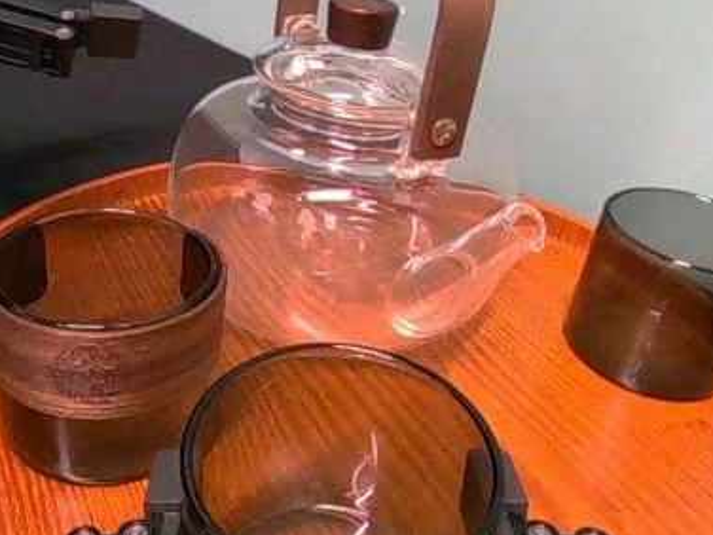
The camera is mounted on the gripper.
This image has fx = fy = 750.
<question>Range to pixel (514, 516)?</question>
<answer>164 millimetres</answer>
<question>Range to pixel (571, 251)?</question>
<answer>379 millimetres</answer>
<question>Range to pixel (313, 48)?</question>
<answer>286 millimetres</answer>
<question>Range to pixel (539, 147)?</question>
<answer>448 millimetres</answer>
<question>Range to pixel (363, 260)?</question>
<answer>261 millimetres</answer>
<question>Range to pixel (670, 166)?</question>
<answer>395 millimetres</answer>
